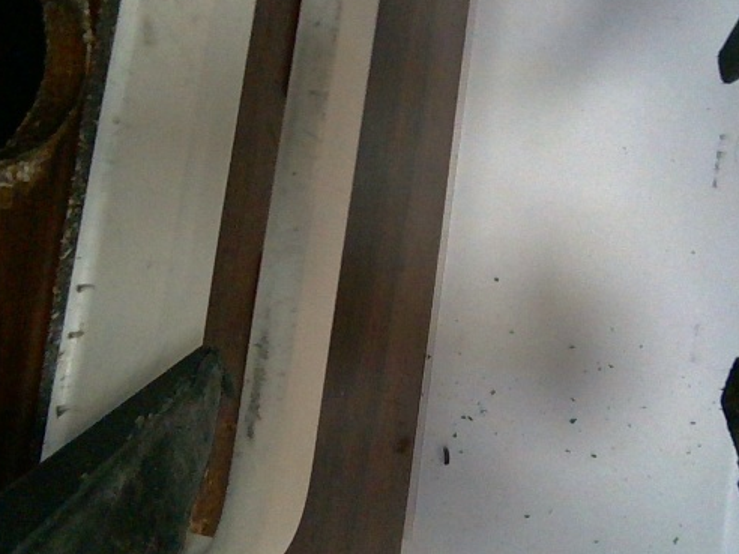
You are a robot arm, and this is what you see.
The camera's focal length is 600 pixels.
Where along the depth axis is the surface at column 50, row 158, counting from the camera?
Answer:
Around 4 inches
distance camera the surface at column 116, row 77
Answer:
Around 4 inches
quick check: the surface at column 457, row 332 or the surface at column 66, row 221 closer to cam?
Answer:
The surface at column 66, row 221
